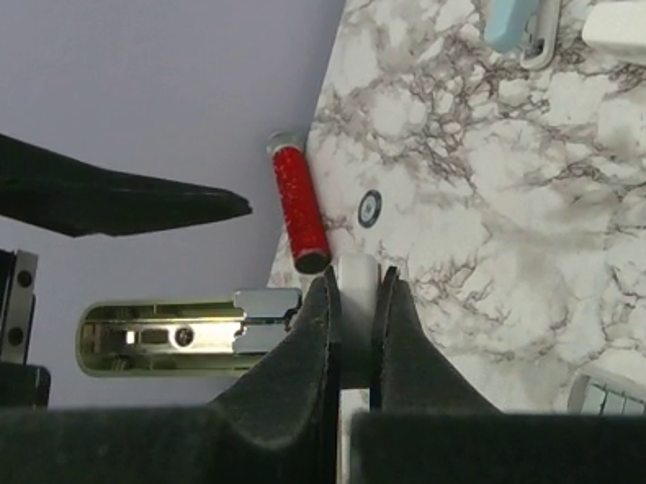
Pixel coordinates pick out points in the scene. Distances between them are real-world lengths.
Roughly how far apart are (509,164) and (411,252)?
13.1 cm

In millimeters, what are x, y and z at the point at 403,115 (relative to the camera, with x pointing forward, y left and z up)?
(635, -81, 127)

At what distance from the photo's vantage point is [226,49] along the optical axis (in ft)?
2.675

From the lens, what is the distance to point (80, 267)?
0.787 m

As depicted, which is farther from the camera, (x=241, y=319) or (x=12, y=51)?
(x=12, y=51)

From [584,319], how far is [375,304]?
1.002 feet

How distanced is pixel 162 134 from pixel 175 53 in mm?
101

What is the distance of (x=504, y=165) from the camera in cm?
48.3

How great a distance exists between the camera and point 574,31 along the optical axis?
445mm

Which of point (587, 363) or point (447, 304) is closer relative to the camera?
point (587, 363)

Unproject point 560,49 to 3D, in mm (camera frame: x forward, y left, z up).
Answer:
(455, -176, 143)

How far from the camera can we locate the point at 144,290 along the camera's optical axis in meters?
0.819

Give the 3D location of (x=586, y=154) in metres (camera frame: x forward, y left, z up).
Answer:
(0.412, -0.176, 0.058)

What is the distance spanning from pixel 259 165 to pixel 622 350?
581 mm

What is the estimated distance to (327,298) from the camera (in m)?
0.129

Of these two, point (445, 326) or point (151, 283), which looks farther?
point (151, 283)

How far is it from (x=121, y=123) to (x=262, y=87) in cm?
18.0

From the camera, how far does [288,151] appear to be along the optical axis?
0.804 meters

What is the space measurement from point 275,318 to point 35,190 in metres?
0.080

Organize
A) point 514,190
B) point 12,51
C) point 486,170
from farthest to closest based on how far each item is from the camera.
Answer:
point 12,51 → point 486,170 → point 514,190

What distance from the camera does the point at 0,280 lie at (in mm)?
234

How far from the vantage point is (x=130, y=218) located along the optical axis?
0.712 ft

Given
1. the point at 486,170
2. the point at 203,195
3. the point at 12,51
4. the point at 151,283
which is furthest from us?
the point at 151,283
